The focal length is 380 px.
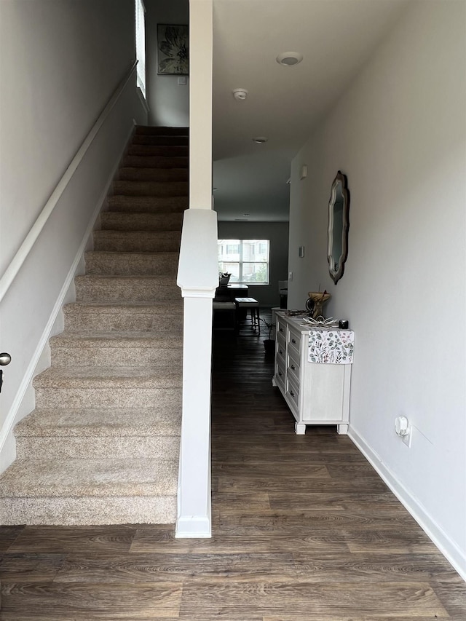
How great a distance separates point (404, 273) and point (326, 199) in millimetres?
1650

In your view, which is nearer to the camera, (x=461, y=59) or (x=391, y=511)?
(x=461, y=59)

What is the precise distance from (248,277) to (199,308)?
10.2 meters

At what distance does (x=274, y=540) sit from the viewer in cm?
168

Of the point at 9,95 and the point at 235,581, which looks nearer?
the point at 235,581

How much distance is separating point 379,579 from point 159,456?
1144 millimetres

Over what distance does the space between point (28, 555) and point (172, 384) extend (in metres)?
1.02

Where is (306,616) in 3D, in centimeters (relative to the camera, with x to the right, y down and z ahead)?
(26, 107, 133)

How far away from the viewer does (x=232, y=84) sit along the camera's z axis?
288 centimetres

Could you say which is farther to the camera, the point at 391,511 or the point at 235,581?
the point at 391,511

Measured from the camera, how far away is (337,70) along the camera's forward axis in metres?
2.64

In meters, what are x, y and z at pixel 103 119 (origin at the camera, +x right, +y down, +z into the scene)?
(-1.16, -1.72, 3.40)

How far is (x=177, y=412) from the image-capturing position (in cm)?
218

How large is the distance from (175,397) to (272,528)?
0.88 metres

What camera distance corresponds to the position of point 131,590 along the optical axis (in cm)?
143

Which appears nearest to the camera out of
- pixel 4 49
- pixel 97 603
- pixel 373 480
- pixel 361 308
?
pixel 97 603

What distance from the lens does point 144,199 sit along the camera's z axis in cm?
384

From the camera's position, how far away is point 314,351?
271 cm

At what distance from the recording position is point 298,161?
4.58m

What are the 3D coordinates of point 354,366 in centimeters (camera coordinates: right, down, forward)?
(88, 41, 275)

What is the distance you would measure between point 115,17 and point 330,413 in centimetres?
454

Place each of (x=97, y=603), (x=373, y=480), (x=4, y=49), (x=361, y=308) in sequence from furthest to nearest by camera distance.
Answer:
(x=361, y=308) → (x=373, y=480) → (x=4, y=49) → (x=97, y=603)

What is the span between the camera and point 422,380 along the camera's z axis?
1.84m
